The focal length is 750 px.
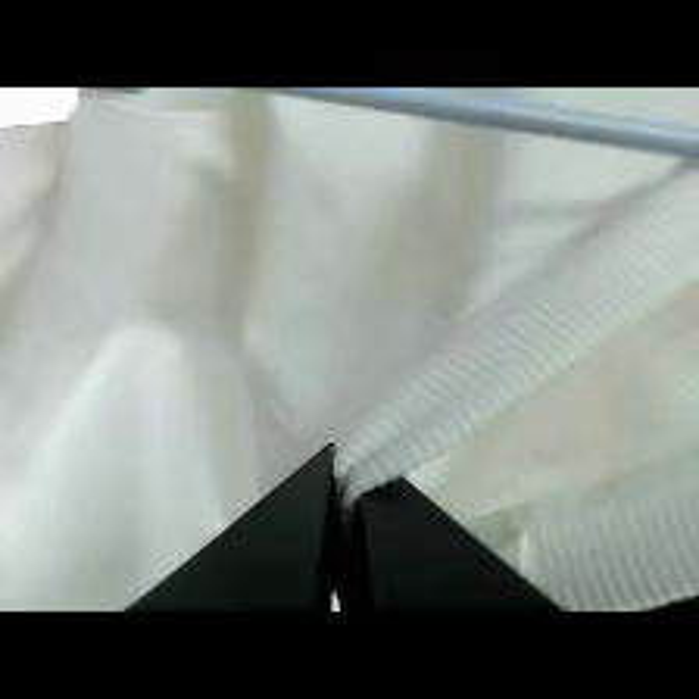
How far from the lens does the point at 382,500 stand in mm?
87

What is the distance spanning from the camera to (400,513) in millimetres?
84
